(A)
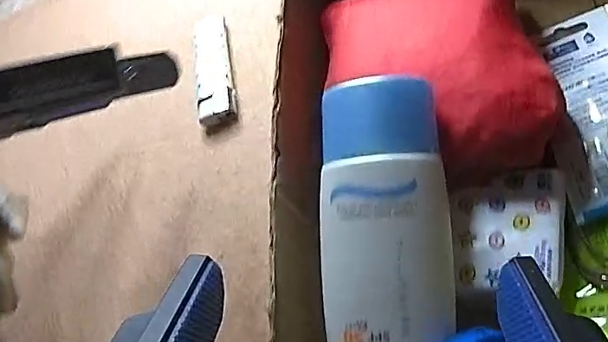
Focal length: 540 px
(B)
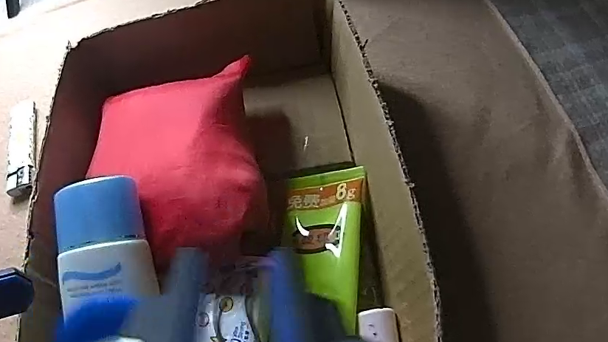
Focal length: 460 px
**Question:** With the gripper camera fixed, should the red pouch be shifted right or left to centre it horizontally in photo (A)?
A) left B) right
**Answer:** A

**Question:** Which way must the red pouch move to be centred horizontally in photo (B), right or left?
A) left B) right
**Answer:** B

